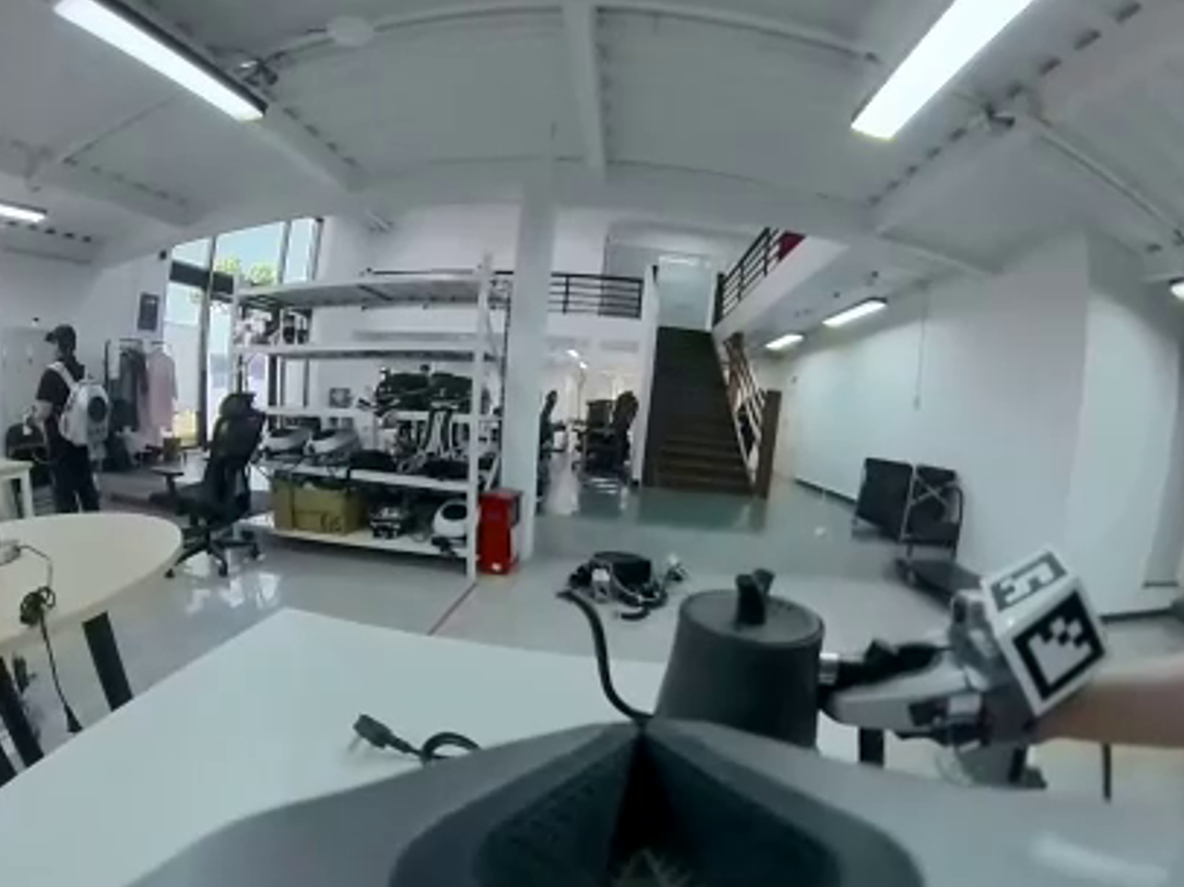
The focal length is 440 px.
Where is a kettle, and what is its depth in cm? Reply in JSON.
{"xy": [742, 657], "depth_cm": 24.0}
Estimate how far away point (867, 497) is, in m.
3.875
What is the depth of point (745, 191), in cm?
267.6
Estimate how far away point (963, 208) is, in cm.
224.3
